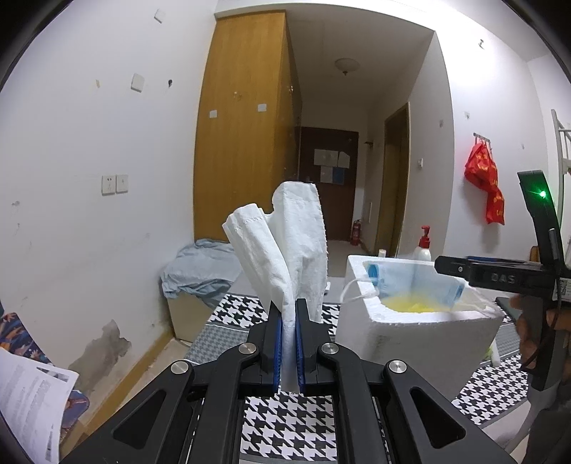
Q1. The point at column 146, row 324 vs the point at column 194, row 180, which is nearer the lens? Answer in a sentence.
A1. It's the point at column 146, row 324.

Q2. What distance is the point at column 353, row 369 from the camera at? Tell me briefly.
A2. 2.5 in.

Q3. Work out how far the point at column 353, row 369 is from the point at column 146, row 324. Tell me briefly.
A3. About 52.7 in, straight-line.

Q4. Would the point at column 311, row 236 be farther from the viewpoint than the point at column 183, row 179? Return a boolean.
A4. false

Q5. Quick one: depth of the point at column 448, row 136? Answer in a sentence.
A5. It's about 45.2 in away.

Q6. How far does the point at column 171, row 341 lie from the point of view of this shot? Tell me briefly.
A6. About 49.5 in from the camera.

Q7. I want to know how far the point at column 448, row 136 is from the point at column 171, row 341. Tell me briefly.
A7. roughly 96.9 in

